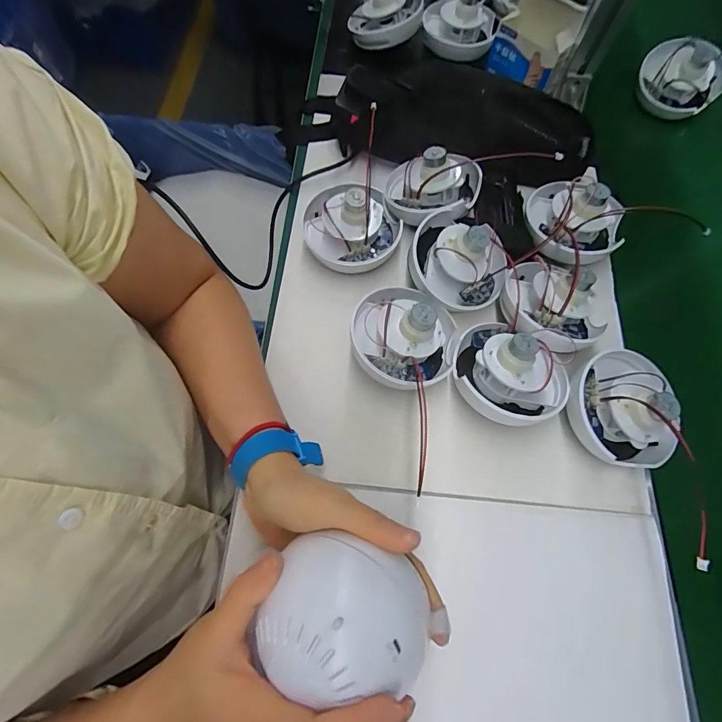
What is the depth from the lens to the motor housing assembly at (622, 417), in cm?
36.2
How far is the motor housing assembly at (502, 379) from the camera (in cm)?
35.9
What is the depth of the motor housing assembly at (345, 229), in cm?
42.3
